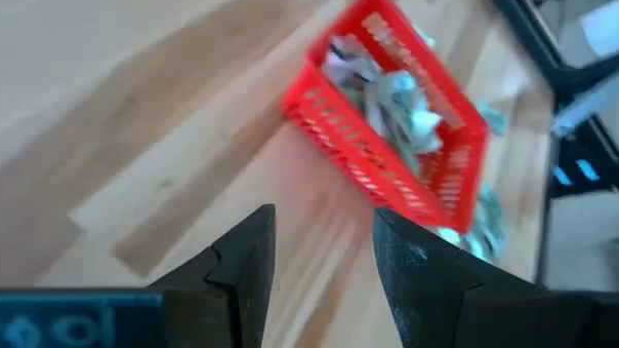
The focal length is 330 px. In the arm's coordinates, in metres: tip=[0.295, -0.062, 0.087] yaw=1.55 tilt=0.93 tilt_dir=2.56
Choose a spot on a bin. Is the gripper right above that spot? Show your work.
Bin: at (349, 152)
Where the gripper would land: (219, 255)
Offset right in the picture ≈ 0.069 m
Offset up in the picture ≈ 0.066 m
Picture right, in the arm's axes = (cos(yaw), sin(yaw)) = (cos(1.55), sin(1.55)) = (0.021, 1.000)
Picture up, in the arm's axes = (-sin(yaw), cos(yaw)) = (-1.000, 0.021)
Move = offset right · picture right + offset up · picture up = 0.069 · (0.021, 1.000) + 0.066 · (-1.000, 0.021) = (-0.065, 0.070) m
Target = tip + move = (0.295, -0.062) + (-0.065, 0.070) = (0.230, 0.008) m
Length of the move = √((-0.065)² + 0.070²) = 0.096 m
Lined up (within 0.02 m)? 0.096 ≥ 0.02, so no
